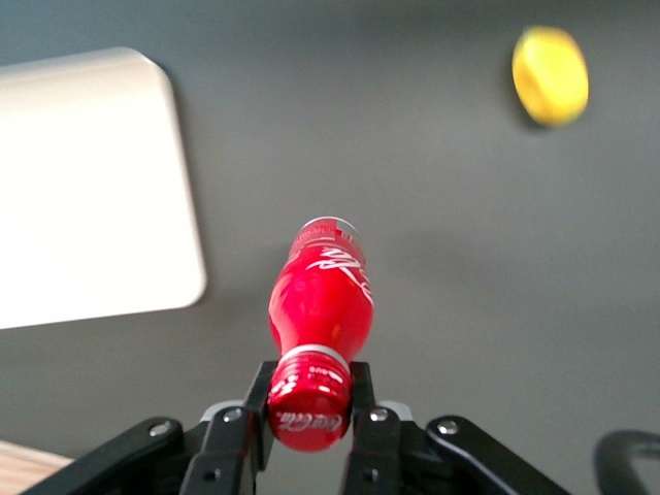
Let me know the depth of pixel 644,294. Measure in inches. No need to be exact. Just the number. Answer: 17
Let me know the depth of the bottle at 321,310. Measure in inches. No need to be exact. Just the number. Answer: 6
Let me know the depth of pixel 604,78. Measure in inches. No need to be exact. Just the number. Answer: 16
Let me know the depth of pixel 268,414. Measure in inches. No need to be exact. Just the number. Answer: 5
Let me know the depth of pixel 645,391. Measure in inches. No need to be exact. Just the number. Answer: 17
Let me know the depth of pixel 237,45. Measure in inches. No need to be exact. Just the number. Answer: 16
